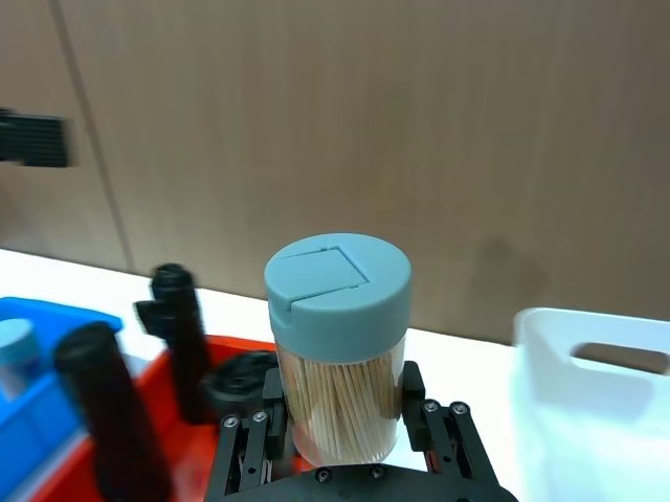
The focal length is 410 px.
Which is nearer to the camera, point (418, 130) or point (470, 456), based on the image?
point (470, 456)

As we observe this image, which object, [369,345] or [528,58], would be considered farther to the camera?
[528,58]

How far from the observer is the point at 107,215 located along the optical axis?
2.076ft

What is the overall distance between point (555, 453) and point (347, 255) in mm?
355

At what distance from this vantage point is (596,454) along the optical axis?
36.3 centimetres

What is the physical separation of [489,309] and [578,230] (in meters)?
0.13

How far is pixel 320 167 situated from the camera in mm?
479

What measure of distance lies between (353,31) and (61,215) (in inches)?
21.95

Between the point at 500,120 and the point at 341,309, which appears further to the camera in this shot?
the point at 500,120

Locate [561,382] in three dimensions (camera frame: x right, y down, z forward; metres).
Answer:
(0.216, 0.124, 0.386)

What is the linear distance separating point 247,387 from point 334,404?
4.68 inches

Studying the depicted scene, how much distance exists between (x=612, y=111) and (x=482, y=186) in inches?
5.00

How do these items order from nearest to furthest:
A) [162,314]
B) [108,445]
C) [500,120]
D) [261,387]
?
[261,387], [108,445], [162,314], [500,120]

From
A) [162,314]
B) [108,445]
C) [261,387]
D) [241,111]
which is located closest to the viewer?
[261,387]

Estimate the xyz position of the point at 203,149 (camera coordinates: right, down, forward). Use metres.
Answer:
(-0.164, -0.130, 0.521)

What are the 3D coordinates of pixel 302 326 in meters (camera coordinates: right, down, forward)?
(-0.008, 0.020, 0.112)

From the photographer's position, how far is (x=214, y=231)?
57.6 centimetres

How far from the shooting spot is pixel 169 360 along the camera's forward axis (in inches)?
14.67

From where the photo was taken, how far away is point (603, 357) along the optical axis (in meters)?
0.47

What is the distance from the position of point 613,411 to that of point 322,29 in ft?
1.52

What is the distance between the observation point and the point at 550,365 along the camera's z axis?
382 mm

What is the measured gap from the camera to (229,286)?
61.3cm

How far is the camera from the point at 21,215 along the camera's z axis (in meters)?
0.70
